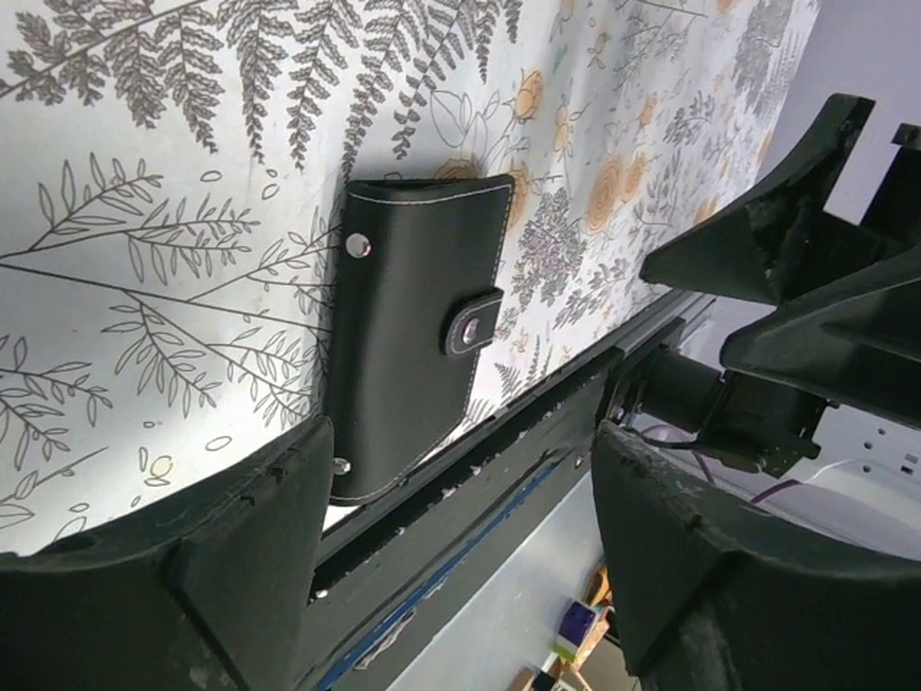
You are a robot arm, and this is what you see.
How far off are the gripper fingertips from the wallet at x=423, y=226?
Roughly 6.2 cm.
